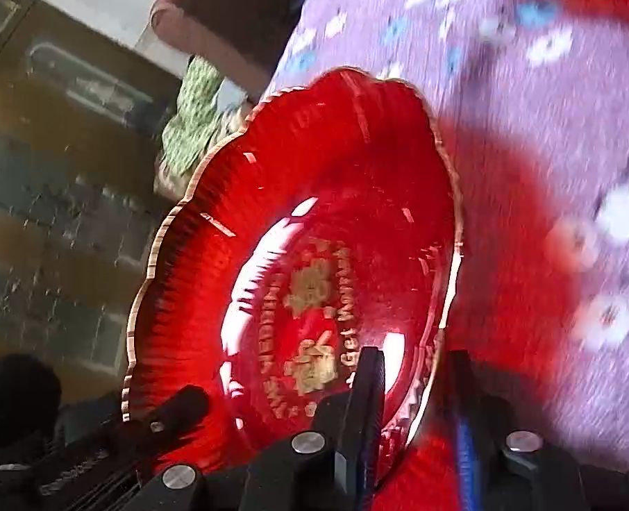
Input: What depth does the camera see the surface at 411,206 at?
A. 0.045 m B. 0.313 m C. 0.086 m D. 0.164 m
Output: D
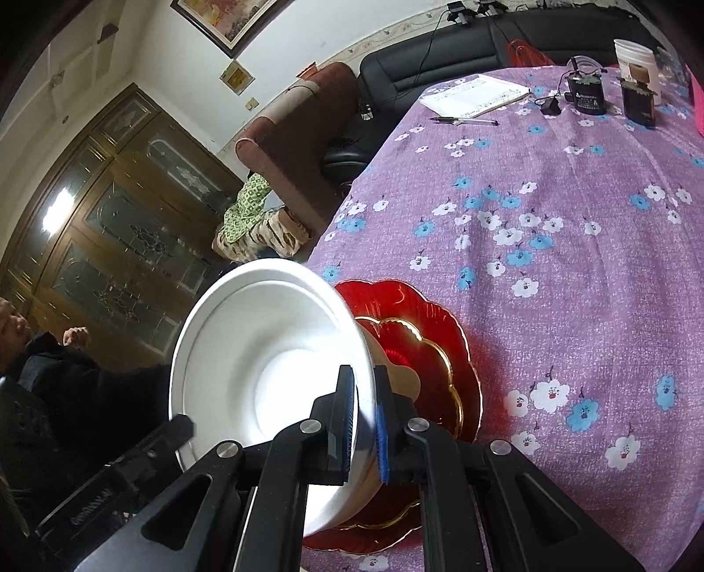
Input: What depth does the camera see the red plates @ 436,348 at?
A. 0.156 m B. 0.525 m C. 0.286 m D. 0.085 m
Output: A
